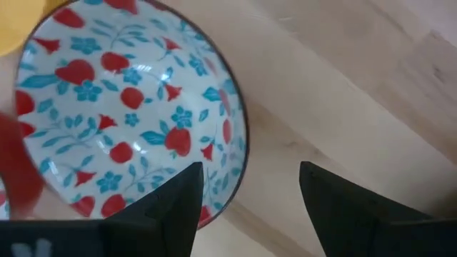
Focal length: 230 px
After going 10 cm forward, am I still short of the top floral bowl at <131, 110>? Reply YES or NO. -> NO
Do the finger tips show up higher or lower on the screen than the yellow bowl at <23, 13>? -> Lower
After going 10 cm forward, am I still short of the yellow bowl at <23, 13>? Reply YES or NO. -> NO
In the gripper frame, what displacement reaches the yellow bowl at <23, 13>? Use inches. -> Left: 5.9 in, up: 3.0 in and forward: 3.1 in
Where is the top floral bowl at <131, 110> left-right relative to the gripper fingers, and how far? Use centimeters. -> Left: 7.6 cm
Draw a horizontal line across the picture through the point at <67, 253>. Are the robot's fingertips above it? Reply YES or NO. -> YES
